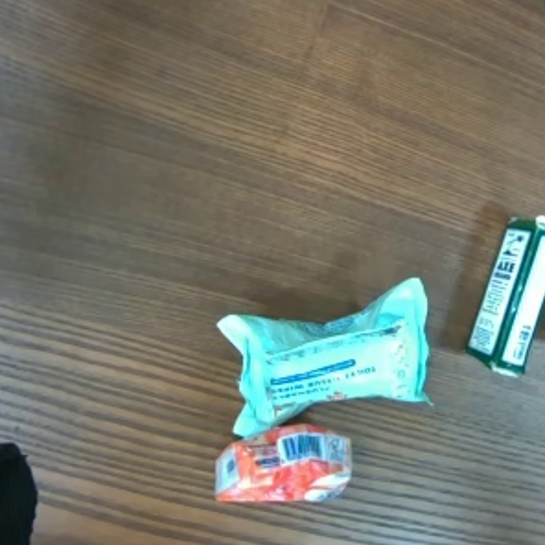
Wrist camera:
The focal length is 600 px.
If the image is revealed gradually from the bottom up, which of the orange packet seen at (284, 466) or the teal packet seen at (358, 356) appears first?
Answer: the orange packet
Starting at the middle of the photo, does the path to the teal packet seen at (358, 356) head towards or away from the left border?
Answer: away from
